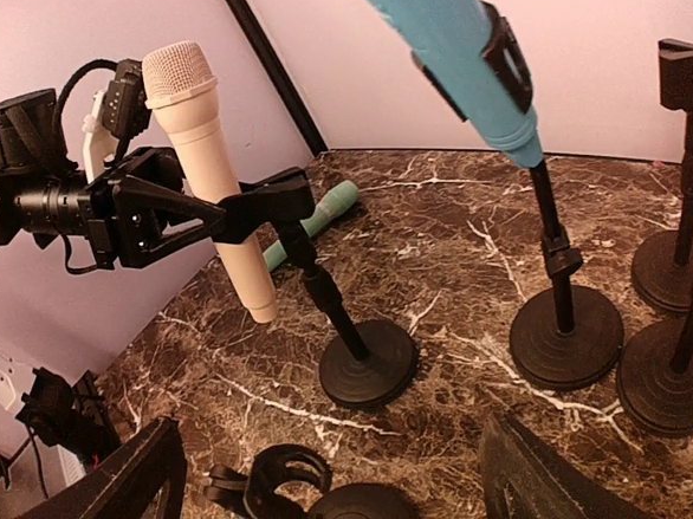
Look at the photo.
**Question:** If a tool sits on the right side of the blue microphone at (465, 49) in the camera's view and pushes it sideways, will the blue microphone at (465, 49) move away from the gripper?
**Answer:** no

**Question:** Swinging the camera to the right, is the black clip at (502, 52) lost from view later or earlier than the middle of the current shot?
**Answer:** later

